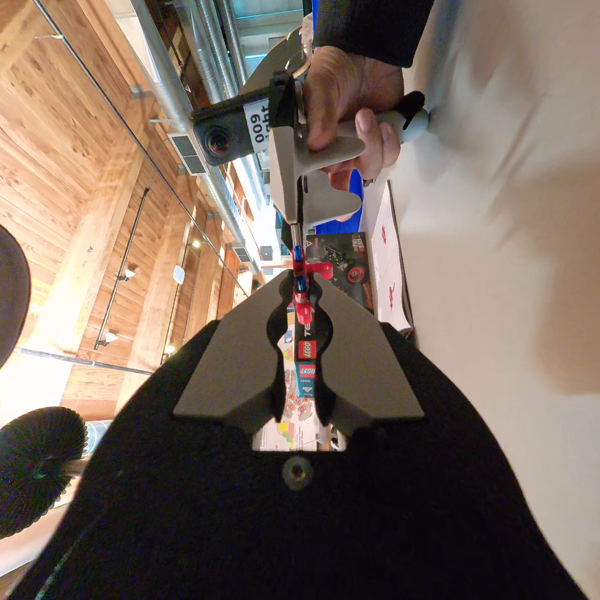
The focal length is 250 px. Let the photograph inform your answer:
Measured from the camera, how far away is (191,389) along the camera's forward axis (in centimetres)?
7.1

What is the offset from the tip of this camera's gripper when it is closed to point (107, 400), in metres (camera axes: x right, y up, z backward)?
(-2.328, -1.236, -2.899)

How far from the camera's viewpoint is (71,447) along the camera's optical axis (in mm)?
1032

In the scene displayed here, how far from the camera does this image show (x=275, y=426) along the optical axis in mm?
551

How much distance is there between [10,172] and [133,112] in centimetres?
190.3

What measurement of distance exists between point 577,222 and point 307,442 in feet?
1.697

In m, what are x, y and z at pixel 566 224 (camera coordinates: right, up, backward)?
(0.095, 0.027, -0.090)

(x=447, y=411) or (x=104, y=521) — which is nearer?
(x=104, y=521)

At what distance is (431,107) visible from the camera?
197 millimetres

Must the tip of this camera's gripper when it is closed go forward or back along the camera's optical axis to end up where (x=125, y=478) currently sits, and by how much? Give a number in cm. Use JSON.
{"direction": "back", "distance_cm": 10.0}

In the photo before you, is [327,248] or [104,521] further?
[327,248]

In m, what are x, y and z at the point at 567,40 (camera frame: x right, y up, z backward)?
(0.093, 0.091, -0.088)

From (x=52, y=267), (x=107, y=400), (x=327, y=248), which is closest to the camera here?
(x=327, y=248)

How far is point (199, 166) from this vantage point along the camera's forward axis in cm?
390.0

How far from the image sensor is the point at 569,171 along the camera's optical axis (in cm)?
8.8

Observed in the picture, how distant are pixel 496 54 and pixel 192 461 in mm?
206

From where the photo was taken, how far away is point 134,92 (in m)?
3.553

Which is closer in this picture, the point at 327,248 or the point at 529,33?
the point at 529,33

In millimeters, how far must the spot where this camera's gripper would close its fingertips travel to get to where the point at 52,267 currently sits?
3363

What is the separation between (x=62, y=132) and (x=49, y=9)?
95.2cm

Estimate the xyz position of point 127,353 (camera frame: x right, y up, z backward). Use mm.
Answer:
(-2315, -723, -3375)

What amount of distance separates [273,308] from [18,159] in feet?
11.349

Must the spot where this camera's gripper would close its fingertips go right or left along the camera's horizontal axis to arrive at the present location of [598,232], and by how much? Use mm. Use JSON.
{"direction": "right", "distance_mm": 95}

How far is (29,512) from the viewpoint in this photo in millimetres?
883

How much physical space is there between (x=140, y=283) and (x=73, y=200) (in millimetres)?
1293

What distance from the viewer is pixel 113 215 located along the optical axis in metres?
2.770

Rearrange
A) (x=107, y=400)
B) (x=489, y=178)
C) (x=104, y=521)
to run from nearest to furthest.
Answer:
(x=104, y=521) < (x=489, y=178) < (x=107, y=400)
